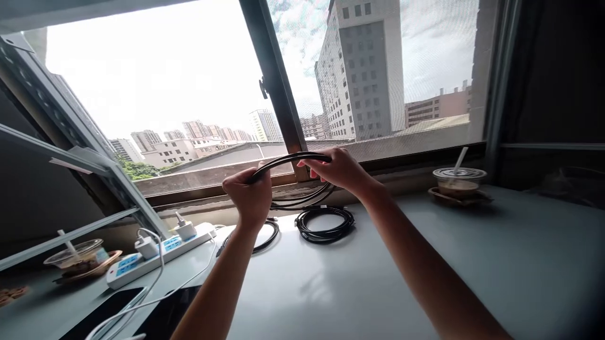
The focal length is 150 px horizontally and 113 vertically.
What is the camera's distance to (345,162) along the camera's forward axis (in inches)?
8.05

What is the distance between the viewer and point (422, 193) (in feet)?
1.529

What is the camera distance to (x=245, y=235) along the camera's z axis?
185 mm

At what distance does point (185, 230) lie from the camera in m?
0.432

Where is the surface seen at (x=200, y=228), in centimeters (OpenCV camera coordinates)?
(-34.0, 25.6, 49.5)

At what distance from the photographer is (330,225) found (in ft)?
1.435

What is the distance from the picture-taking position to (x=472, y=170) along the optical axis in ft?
1.271

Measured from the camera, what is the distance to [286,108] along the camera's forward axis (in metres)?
0.469

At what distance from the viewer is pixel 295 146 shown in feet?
1.634

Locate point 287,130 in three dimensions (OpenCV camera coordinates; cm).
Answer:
(-4.7, -17.5, 48.4)

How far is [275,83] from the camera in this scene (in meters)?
0.445
